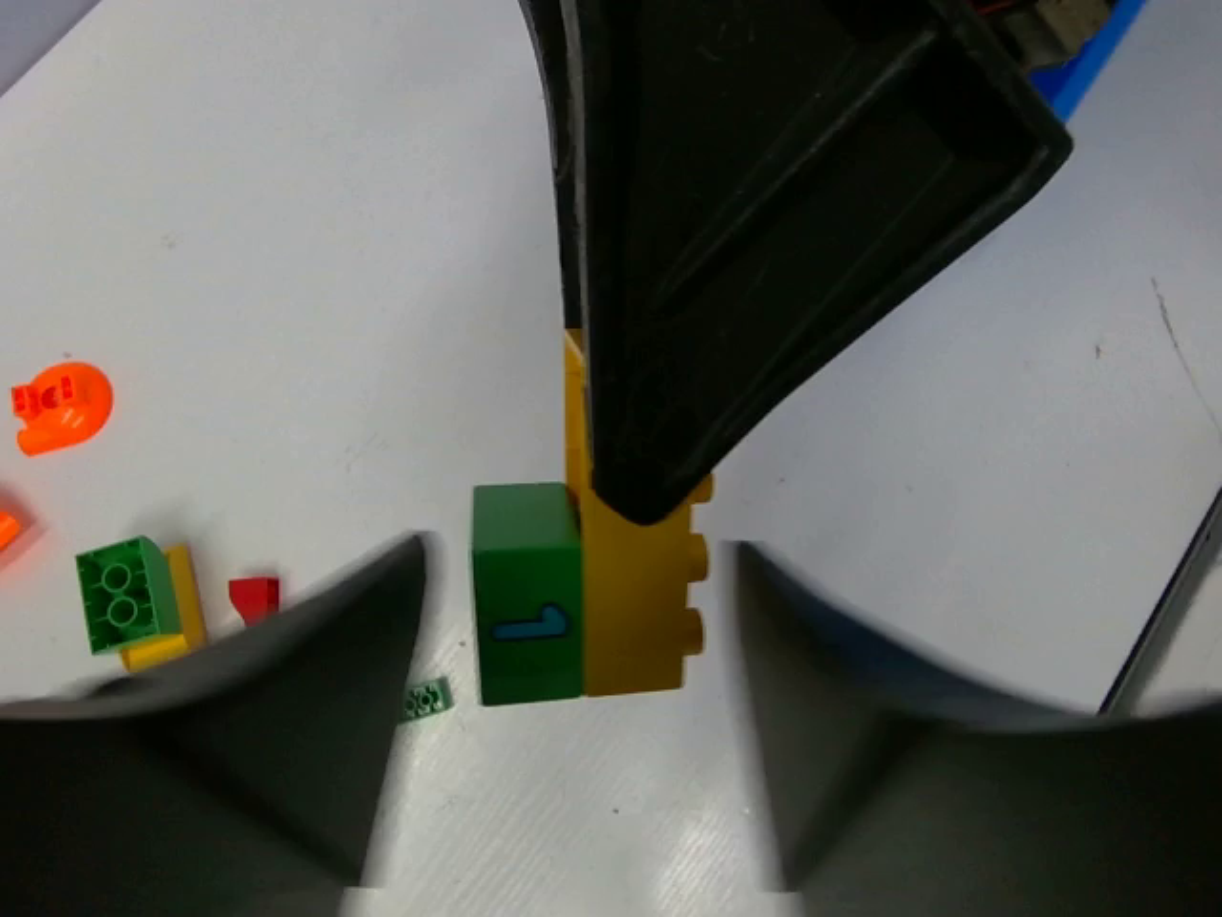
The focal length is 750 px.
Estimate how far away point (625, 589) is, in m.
0.130
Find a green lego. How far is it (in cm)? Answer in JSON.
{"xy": [524, 526], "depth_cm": 13.1}
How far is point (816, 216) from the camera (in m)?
0.103
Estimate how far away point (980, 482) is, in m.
0.396
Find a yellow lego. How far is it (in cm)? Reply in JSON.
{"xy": [188, 600], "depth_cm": 36.6}
